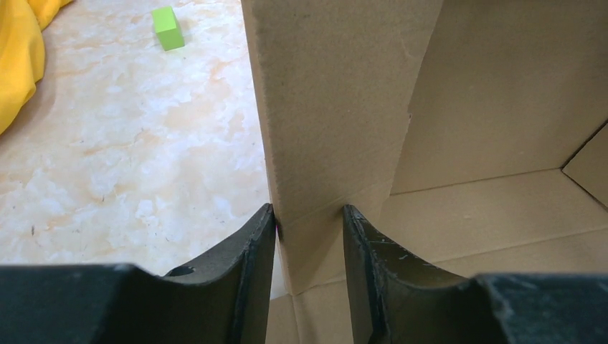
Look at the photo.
Someone sees this photo reflected in a mirror. Which half, right or left, should they look at to find the part of the box at (469, 74)?
Answer:
left
Suppose the arm on whichever side of the frame is closer handles the box at (469, 74). Is that the left-side arm?
Answer:
no
Suppose the photo fades out column by column, beginning on the left. Is the plain brown cardboard at (586, 168) gone before the middle of the picture?
Answer:
no
